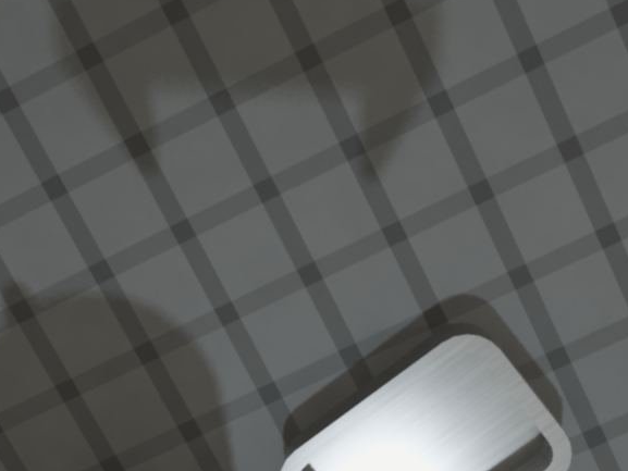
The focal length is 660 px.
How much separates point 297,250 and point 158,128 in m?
0.070

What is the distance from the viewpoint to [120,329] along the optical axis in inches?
10.58

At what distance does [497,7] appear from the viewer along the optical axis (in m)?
0.238

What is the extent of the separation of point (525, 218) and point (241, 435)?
143mm

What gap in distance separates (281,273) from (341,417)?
59mm

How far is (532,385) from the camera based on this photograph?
0.257m

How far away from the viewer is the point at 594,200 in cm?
24.5

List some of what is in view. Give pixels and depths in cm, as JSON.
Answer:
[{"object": "tray", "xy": [432, 434], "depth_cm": 26.0}]

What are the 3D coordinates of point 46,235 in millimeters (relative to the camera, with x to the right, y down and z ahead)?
(-104, 0, 266)

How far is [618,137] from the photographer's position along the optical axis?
241mm

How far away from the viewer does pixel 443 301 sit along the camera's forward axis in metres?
0.255

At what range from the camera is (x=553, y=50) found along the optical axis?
0.238 meters

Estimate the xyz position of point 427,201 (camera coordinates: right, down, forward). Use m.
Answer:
(0.043, -0.013, 0.251)

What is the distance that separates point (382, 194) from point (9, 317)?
156mm

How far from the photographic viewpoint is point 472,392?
256mm
